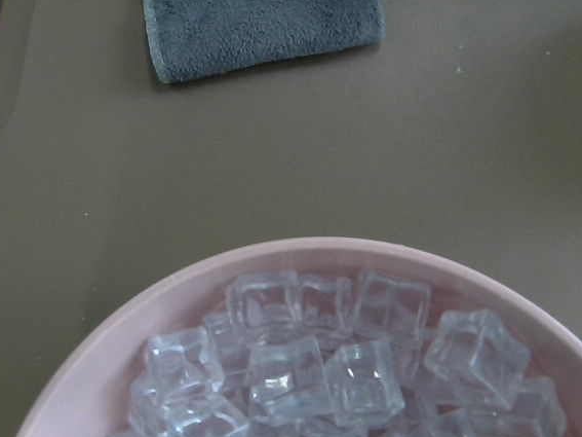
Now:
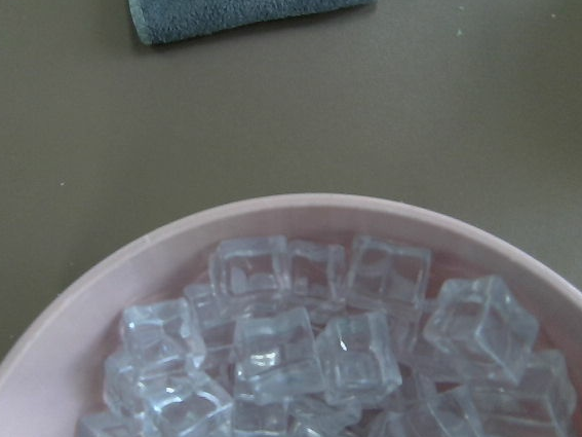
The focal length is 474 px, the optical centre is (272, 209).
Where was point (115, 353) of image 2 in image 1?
[140, 377]
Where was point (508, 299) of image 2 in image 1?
[501, 330]
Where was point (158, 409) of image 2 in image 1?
[180, 429]
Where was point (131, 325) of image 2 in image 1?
[156, 352]
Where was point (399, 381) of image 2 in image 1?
[402, 406]
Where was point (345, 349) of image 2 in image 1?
[352, 375]
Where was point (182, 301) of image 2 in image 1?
[201, 329]
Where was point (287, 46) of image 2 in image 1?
[296, 84]
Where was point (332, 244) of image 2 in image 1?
[339, 276]
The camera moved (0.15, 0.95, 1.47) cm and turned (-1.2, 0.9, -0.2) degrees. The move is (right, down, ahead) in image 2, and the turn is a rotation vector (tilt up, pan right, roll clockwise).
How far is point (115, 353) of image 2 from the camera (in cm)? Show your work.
In image 1: (140, 377)
Lens distortion: small
Corrected for the turn = (140, 377) rotated by (1.2, -0.9, 0.2) degrees = (132, 366)
Parallax in x = 132 - 115 = 17 px
Pixels from centre = 132 - 272 = -140 px
Depth = (focal length * move right - pixels from centre * move ahead) / parallax = (474 * 0.15 - (-140) * 1.47) / 17 = (71.1 - (-205.8)) / 17 = 276.9 / 17 = 16.3 cm
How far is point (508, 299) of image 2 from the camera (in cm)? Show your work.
In image 1: (501, 330)
Lens distortion: small
Corrected for the turn = (501, 330) rotated by (1.2, -0.9, 0.2) degrees = (490, 319)
Parallax in y = 319 - 299 = 20 px
Pixels from centre = 319 - 209 = 110 px
Depth = (focal length * move down - pixels from centre * move ahead) / parallax = (474 * 0.95 - 110 * 1.47) / 20 = (450.3 - 161.7) / 20 = 288.6 / 20 = 14.4 cm
